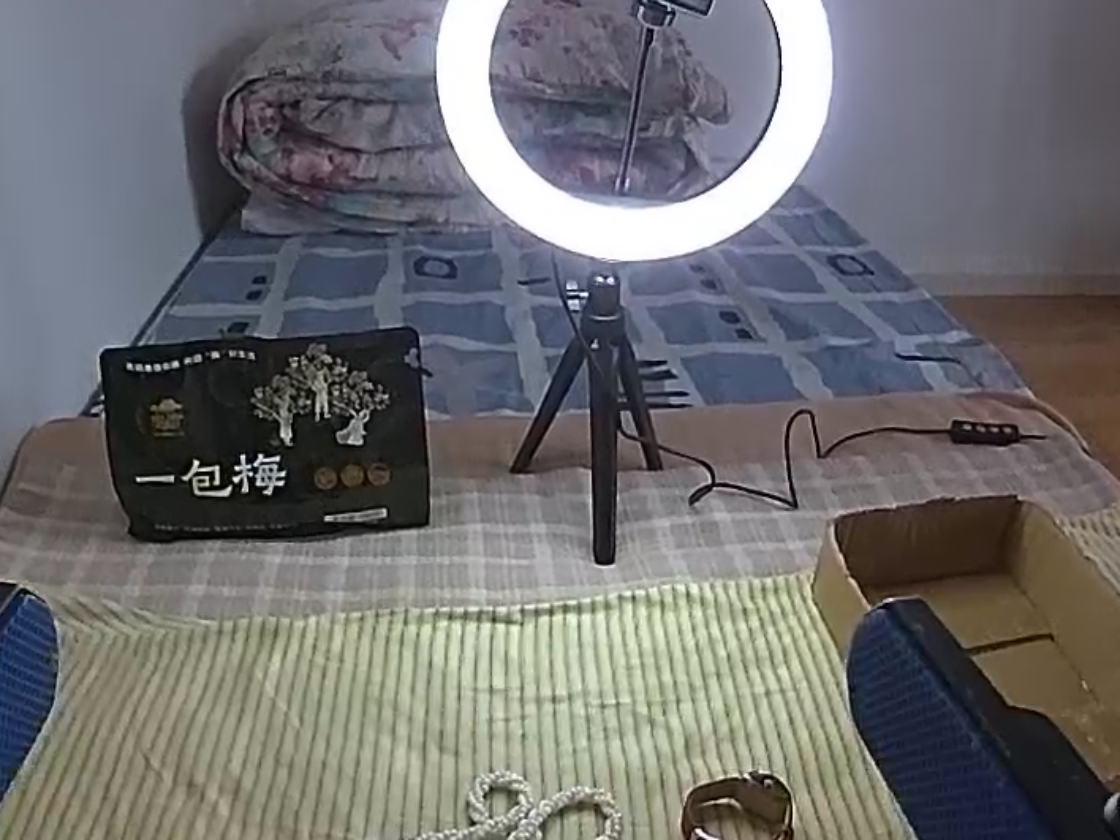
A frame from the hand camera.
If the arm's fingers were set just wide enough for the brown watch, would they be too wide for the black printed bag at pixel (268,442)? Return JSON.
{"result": "no"}
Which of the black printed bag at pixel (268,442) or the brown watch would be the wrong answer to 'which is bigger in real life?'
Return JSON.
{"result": "the brown watch"}
